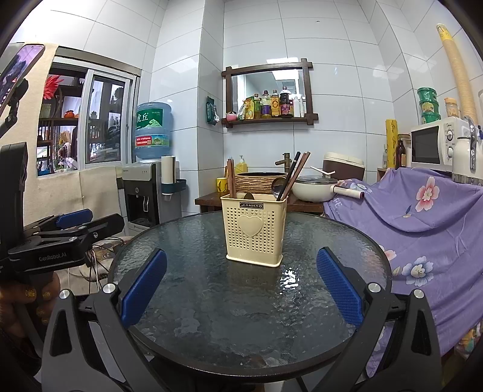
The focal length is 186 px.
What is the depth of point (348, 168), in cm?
104.3
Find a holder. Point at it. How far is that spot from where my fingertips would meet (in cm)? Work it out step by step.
Where the fingertips would meet: at (242, 245), depth ≈ 12.9 cm
Holder: at (254, 230), depth ≈ 40.0 cm
Ahead = object depth - fingertip depth = 40.0 - 12.9 = 27.1 cm
Right of the fingertips ≈ 2.8 cm
Down from the fingertips ≈ 4.3 cm
Straight-line distance = √(ahead² + right² + down²) = √(27.1² + 2.8² + 4.3²) = 27.6 cm
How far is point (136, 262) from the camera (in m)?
0.41
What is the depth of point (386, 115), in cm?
105.1
